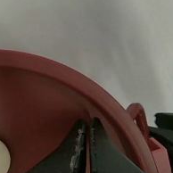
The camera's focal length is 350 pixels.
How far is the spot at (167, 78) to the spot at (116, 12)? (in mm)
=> 77
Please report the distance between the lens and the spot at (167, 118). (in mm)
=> 259
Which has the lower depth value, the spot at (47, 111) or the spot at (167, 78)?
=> spot at (47, 111)
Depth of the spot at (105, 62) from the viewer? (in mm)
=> 310
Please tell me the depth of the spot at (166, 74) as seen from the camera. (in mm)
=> 321
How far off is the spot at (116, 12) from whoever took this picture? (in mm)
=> 308
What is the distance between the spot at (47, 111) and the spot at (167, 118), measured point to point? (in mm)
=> 137
